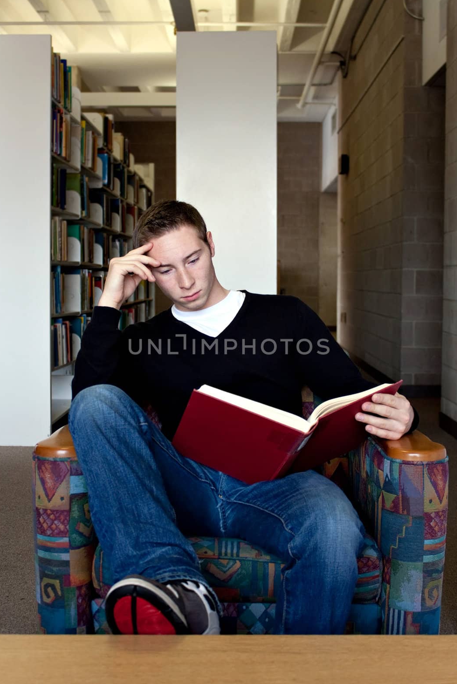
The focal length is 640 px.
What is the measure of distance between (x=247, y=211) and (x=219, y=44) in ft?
3.00

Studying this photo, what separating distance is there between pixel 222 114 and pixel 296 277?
26.4ft

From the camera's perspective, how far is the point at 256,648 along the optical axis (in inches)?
32.4

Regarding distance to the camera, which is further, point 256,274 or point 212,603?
point 256,274

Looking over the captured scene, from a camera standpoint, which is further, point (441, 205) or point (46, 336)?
point (441, 205)

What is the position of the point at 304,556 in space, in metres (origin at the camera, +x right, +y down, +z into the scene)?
(0.14, 0.39, 1.15)

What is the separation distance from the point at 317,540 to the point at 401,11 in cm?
499

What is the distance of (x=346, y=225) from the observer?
780cm

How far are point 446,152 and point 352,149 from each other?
12.3ft

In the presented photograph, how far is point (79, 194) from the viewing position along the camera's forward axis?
4.16 meters

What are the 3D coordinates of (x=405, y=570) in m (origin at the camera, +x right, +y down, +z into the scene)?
(0.33, 0.43, 1.21)

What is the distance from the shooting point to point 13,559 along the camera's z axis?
6.89 ft

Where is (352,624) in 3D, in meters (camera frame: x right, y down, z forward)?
(0.24, 0.55, 1.24)

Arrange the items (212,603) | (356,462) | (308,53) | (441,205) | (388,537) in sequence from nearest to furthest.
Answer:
(212,603) → (388,537) → (356,462) → (441,205) → (308,53)

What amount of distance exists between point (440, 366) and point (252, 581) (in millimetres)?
4141

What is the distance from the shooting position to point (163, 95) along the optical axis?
7861mm

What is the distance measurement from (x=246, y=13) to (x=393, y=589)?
6871mm

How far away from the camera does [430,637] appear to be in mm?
862

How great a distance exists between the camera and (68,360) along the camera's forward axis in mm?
4040

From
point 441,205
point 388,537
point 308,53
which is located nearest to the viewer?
point 388,537

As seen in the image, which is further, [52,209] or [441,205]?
[441,205]

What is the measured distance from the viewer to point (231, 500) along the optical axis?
1335 mm

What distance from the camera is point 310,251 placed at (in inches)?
447
